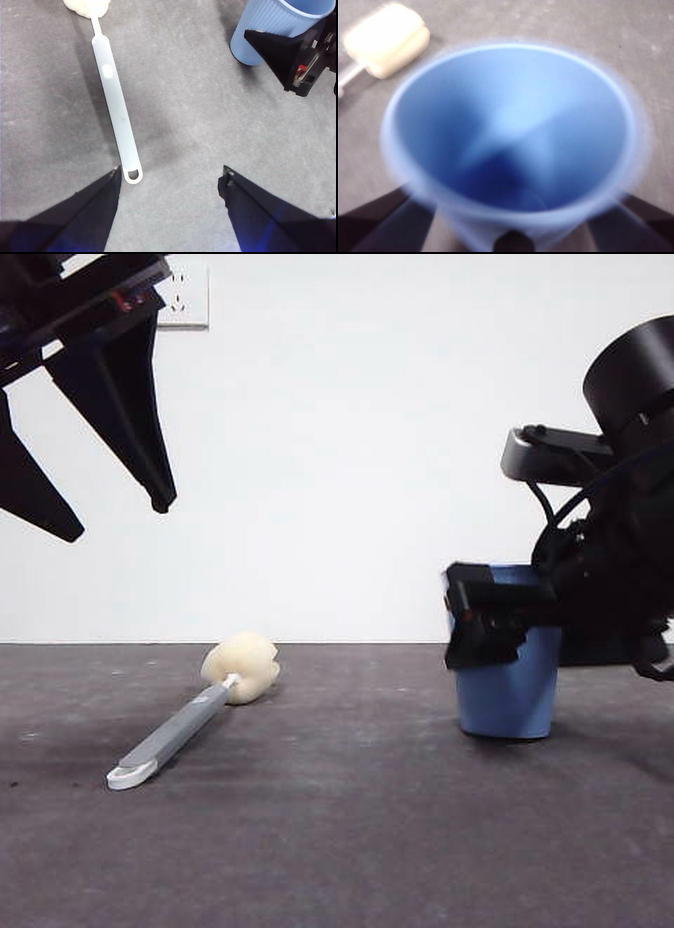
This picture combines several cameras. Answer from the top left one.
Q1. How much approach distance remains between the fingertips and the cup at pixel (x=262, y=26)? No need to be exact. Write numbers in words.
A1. seven inches

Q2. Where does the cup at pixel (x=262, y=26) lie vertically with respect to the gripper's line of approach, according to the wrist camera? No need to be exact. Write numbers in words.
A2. three inches up

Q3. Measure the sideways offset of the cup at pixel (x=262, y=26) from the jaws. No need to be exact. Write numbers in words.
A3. four inches right

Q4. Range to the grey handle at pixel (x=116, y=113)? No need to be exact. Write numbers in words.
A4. ten inches

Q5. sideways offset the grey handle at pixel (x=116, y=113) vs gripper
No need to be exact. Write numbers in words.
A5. two inches left

